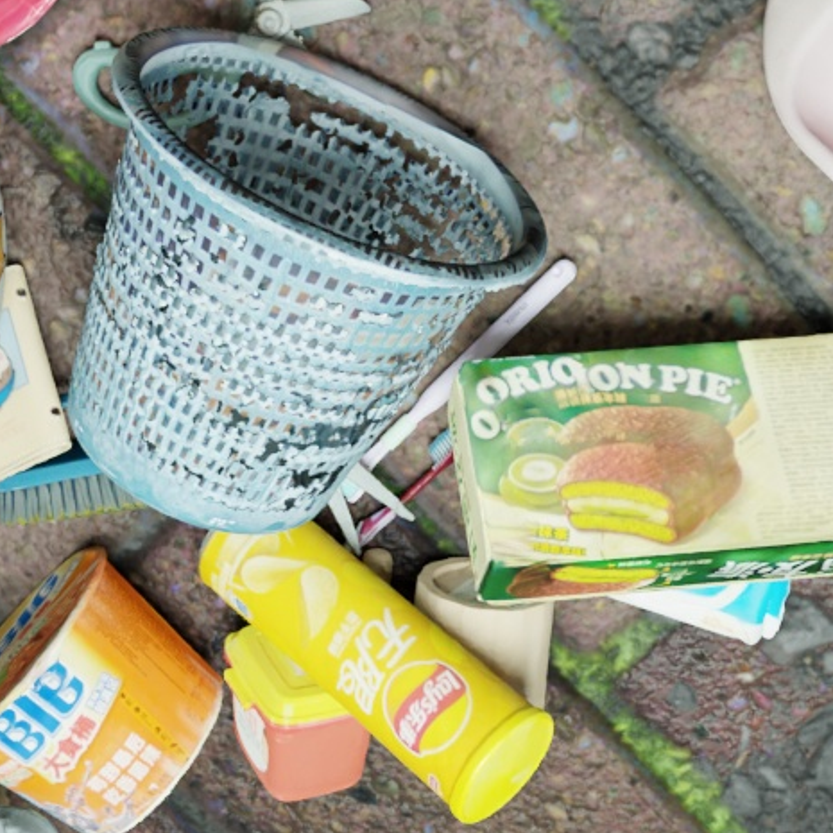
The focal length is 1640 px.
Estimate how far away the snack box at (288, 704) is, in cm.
96.5
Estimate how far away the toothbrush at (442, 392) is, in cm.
93.0
